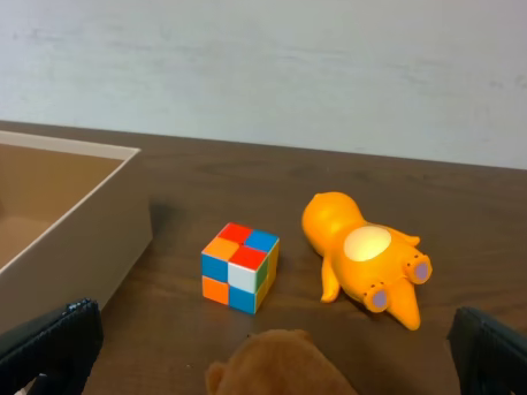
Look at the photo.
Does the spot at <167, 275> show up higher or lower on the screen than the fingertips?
Higher.
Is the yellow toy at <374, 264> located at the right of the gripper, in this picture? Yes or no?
yes
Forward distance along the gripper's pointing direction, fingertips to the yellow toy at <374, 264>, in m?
Roughly 0.169 m.
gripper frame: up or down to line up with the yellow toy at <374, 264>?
Down.
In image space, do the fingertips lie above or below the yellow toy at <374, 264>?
Below.
